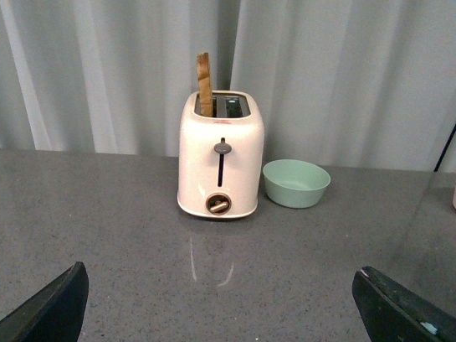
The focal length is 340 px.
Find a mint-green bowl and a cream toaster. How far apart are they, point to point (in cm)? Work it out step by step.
Mint-green bowl: at (293, 176), depth ≈ 66.7 cm
Cream toaster: at (220, 147), depth ≈ 45.7 cm
Difference across the image ≈ 16.7 cm
Depth difference = 66.7 − 45.7 = 21.0 cm
Straight-line distance = √(difference across the image² + depth difference²) = √(16.7² + 21.0²) = 26.8 cm
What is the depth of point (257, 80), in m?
0.672
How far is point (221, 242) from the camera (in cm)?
51.1
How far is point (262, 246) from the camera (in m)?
0.502
